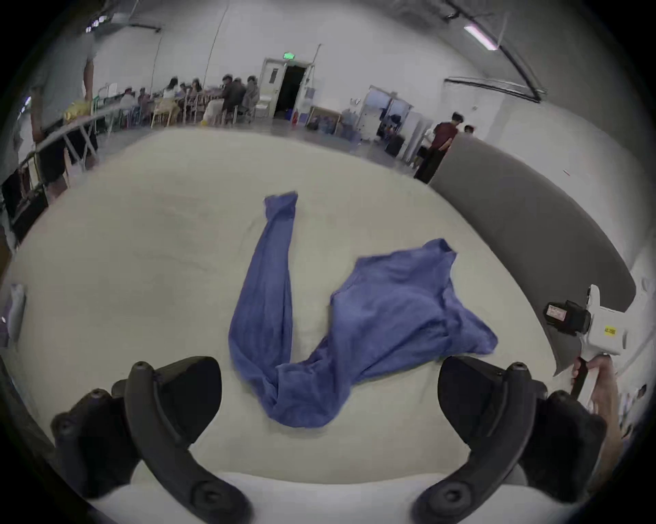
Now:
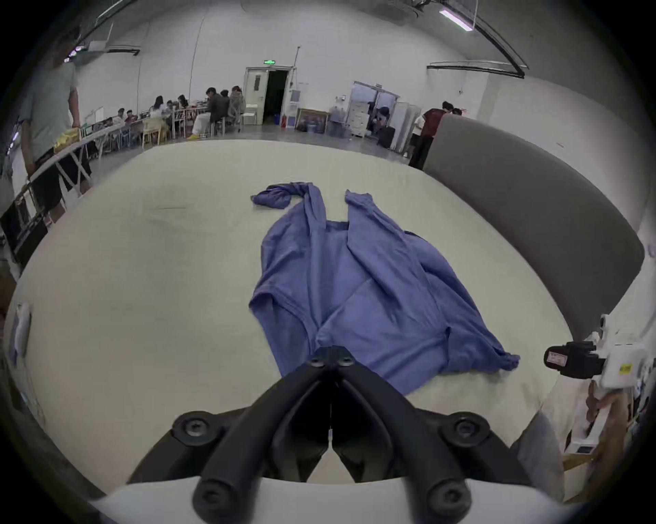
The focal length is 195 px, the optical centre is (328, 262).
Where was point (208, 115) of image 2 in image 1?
[221, 102]
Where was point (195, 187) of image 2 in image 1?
[204, 179]
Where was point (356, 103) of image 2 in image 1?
[369, 108]
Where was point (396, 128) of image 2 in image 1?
[406, 137]
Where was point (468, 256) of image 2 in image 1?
[465, 279]
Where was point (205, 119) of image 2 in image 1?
[217, 106]
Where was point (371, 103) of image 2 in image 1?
[384, 110]
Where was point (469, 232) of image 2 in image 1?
[468, 253]
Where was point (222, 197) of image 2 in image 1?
[231, 193]
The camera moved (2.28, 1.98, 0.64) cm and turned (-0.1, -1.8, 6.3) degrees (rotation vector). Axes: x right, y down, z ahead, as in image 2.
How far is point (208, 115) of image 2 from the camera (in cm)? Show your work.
In image 1: (221, 102)
Lens distortion: too large to triangulate
Estimated depth ≈ 281.8 cm
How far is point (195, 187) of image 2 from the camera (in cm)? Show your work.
In image 1: (204, 179)
Lens distortion: too large to triangulate
Estimated depth ≈ 43.9 cm
